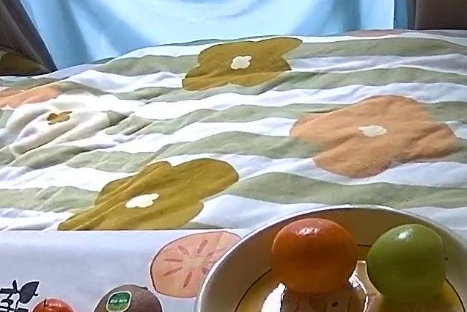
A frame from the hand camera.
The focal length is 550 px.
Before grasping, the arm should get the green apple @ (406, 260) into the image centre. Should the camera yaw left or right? Right
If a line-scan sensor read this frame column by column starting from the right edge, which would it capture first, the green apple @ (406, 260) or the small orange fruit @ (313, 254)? The green apple
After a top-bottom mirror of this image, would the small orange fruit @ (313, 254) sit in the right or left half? Right
